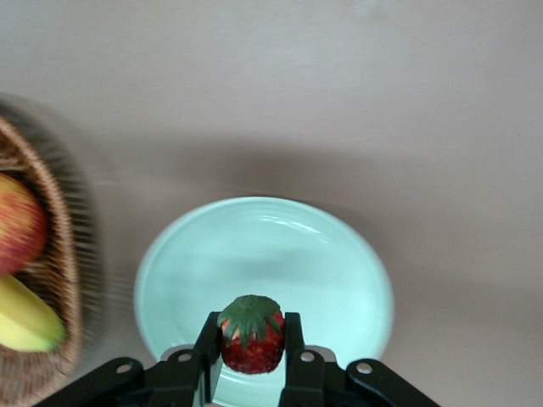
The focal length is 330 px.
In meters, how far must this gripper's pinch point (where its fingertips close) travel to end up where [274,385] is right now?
0.161

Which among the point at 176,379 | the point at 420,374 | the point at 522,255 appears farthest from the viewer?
the point at 420,374

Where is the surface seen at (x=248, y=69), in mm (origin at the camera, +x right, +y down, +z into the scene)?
(-18, -95, 226)

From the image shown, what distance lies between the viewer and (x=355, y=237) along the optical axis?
0.243 meters

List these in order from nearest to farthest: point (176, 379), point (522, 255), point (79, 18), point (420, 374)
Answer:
point (176, 379)
point (79, 18)
point (522, 255)
point (420, 374)

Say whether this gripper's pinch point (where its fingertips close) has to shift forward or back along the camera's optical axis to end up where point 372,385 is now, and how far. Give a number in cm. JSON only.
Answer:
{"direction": "back", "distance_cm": 6.5}

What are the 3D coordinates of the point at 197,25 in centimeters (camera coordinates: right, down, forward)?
(-5.2, -12.2, 21.9)

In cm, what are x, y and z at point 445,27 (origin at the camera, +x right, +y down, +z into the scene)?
(11.3, -11.8, 21.4)

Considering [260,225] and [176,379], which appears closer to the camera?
[176,379]

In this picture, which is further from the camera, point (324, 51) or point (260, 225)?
point (260, 225)

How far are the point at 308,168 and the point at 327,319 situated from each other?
0.129m

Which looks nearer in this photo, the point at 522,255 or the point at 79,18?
the point at 79,18

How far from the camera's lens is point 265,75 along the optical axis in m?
0.227

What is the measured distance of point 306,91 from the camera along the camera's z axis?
0.230 meters

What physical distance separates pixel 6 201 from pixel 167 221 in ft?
0.339

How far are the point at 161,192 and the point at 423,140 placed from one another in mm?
200

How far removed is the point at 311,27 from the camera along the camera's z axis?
0.217 m

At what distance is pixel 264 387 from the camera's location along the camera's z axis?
11.50 inches

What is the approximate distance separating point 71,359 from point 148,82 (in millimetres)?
230

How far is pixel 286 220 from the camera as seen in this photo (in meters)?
0.250

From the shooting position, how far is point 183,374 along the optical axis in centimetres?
10.7

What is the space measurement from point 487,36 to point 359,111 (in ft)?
0.306

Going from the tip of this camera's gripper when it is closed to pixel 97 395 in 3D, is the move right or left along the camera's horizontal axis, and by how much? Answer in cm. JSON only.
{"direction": "left", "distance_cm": 4.1}

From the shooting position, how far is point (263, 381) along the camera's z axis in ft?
0.962

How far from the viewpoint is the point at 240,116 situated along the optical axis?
0.776 feet

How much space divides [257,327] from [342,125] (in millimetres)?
158

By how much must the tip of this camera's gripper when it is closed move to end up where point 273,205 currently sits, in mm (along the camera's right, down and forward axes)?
(10, -63, 75)
